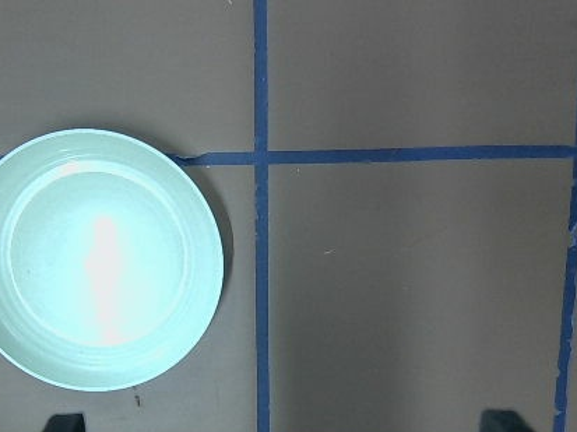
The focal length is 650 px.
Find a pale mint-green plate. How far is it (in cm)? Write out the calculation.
Position in the image: (91, 255)
Edges: (90, 130), (90, 390)
Apparent span = 390 - 130 = 260 px
Real span ~ 19.7 cm
Distance from the camera = focal length * real span / apparent span = 650 * 19.7 / 260 = 49.2 cm
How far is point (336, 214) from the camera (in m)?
0.50
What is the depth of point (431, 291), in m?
0.51
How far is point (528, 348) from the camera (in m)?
0.51
